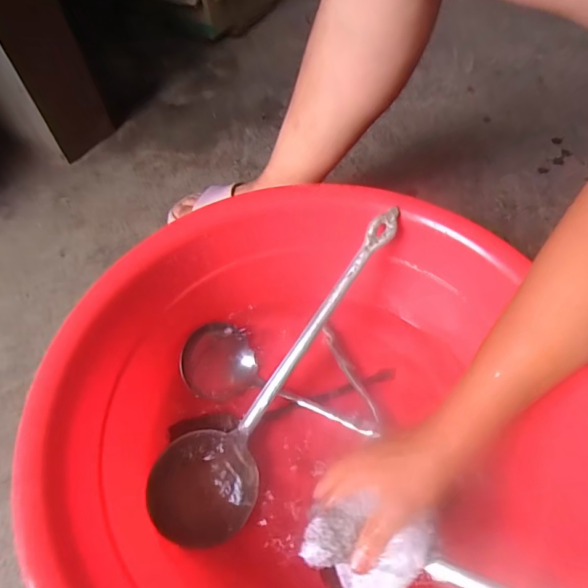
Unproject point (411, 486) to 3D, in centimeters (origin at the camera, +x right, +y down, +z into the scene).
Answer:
(8.6, 14.0, 32.1)

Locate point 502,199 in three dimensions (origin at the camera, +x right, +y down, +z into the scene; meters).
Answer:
(0.335, -0.152, 0.706)

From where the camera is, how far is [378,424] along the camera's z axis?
46.0cm

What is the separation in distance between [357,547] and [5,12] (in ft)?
3.03

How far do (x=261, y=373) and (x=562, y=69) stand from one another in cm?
93.9

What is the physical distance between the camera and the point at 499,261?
0.43m

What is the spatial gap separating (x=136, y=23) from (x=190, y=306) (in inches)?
36.34

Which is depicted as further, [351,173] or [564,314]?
[351,173]

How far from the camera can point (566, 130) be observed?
0.82 m

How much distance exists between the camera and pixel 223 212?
1.548 feet

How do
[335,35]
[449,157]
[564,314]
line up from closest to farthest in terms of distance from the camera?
1. [564,314]
2. [335,35]
3. [449,157]

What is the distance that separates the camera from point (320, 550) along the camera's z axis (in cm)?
32.0

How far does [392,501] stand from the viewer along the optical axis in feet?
1.06

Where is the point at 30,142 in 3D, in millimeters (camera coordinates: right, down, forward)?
(-482, -278, 807)

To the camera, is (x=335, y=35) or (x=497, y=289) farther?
(x=497, y=289)

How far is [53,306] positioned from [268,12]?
1.06m

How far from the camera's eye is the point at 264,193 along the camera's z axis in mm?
471

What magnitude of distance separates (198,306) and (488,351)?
30.9 cm

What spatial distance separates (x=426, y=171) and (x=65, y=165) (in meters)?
0.66

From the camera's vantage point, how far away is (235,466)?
44.8cm

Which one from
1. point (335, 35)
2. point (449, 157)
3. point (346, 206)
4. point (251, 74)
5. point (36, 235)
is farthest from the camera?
point (251, 74)

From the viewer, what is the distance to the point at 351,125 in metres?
0.47

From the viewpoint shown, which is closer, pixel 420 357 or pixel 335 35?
pixel 335 35
